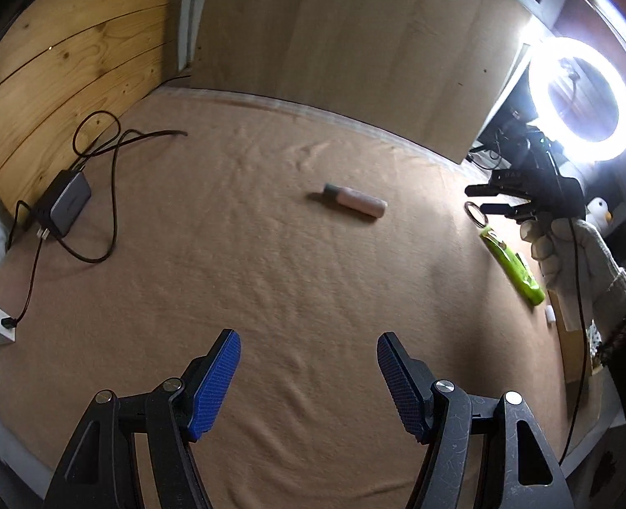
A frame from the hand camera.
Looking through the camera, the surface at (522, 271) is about 30.4 centimeters away.
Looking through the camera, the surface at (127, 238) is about 19.6 centimeters away.
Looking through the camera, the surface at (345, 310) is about 21.7 centimeters away.
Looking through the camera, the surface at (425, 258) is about 27.3 centimeters away.
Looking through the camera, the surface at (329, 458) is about 14.7 centimeters away.
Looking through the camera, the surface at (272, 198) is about 26.1 centimeters away.
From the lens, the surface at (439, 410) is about 6.3 centimeters away.
